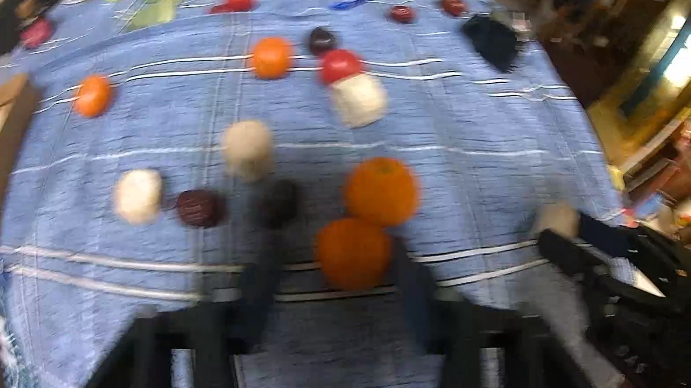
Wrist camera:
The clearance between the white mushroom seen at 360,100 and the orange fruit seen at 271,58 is 41 millimeters.
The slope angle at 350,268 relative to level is 26°.
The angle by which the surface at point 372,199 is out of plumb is 55°.
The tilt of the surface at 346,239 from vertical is 76°.
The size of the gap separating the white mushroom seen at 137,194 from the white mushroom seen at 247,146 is 36 millimeters.
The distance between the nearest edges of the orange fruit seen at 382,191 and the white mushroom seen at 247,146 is 40 millimeters.
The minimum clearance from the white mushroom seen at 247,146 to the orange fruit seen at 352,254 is 44 millimeters.
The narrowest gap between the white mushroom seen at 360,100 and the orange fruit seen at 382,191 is 33 millimeters.
